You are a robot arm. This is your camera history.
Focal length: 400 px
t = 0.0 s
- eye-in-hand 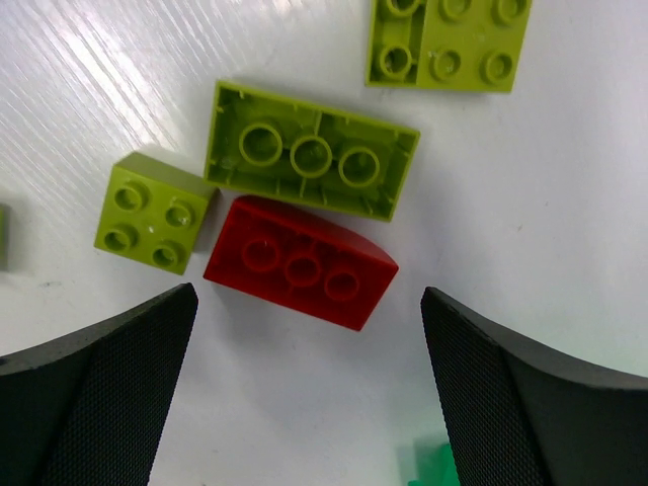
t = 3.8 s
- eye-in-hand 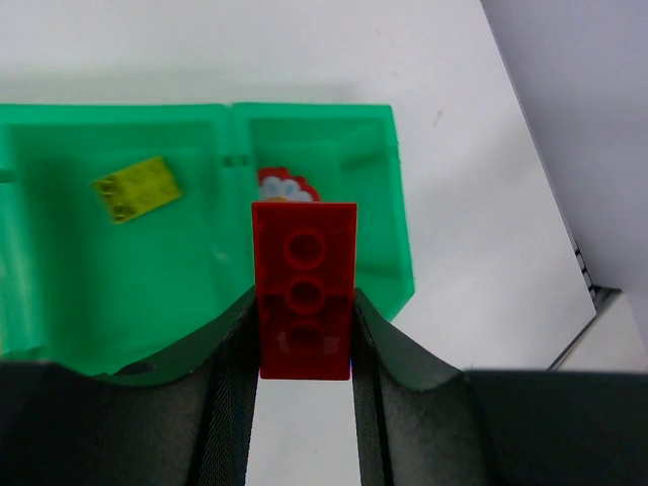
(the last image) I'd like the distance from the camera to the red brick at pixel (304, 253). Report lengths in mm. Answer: 118
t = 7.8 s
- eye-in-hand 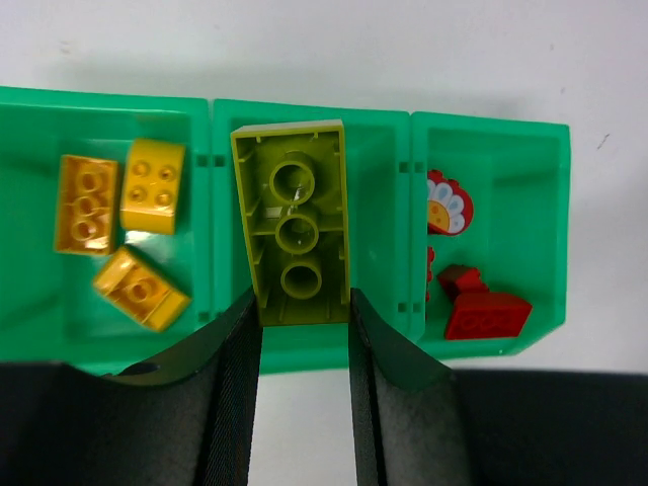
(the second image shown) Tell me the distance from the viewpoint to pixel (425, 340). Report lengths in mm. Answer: 392
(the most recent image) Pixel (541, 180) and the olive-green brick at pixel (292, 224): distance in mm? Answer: 226
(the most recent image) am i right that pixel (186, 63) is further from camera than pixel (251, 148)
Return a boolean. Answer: True
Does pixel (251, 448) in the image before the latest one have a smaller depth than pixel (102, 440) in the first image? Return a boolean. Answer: False
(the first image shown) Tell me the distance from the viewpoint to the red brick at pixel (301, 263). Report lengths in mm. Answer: 141
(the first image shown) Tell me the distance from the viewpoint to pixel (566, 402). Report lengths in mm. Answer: 61
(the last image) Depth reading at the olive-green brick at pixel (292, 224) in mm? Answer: 129
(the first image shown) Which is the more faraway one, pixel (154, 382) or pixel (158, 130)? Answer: pixel (158, 130)
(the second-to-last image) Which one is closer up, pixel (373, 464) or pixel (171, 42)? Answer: pixel (373, 464)
